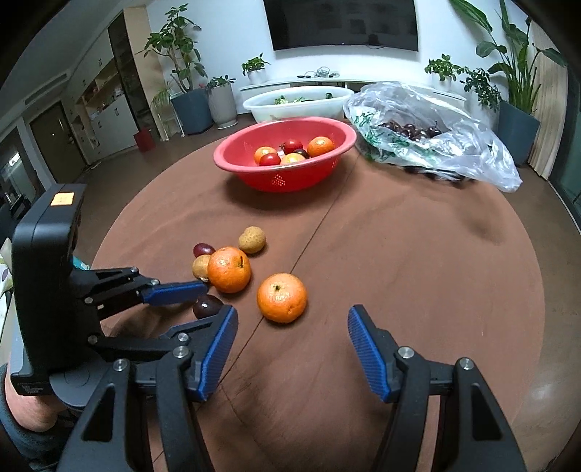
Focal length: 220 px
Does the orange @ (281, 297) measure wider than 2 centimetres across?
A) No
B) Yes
B) Yes
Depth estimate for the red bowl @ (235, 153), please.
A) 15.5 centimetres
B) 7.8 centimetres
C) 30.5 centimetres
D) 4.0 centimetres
C) 30.5 centimetres
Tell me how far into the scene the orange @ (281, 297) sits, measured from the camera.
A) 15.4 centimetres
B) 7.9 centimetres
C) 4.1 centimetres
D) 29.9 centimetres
A) 15.4 centimetres
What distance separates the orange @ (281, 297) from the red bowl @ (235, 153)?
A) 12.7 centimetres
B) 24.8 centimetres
B) 24.8 centimetres
